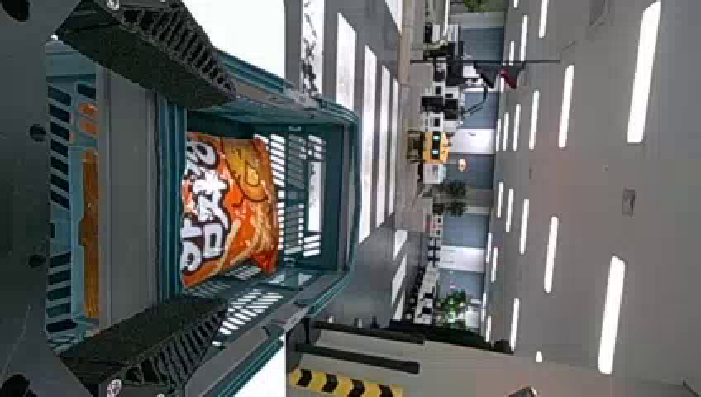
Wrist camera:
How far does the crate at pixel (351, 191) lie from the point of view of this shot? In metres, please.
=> ~0.471 m
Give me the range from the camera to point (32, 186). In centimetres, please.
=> ~11.9 cm
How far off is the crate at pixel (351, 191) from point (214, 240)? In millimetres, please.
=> ~201 mm
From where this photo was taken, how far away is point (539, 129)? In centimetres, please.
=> ~695.4 cm
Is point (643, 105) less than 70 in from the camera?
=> no
